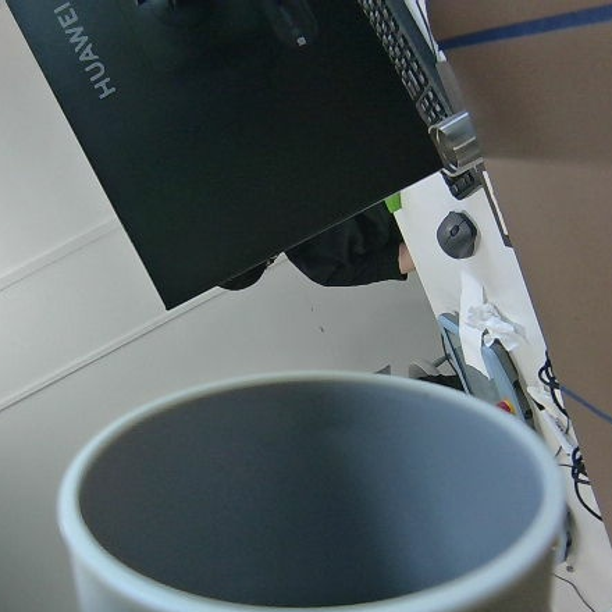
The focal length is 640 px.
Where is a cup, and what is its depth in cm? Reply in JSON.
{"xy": [290, 520], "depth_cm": 14.8}
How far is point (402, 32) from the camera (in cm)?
79.2
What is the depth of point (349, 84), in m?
0.650
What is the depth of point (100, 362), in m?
2.643
